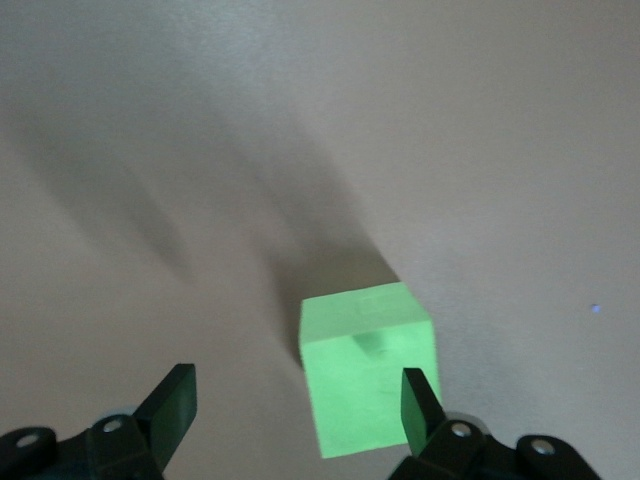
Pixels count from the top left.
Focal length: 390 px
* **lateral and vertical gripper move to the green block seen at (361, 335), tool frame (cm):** right by 2.7, up by 2.1
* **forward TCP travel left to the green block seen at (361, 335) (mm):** 10
